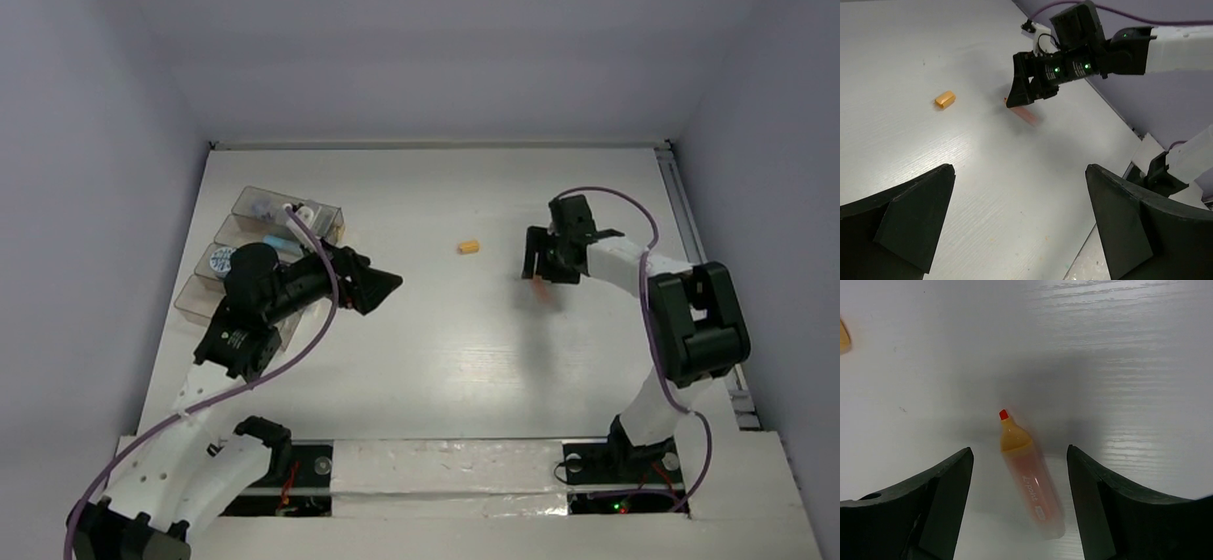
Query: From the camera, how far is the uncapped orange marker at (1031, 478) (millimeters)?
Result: 161 millimetres.
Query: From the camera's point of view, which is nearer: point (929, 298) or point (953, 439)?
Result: Point (929, 298).
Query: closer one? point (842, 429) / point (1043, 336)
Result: Point (1043, 336).
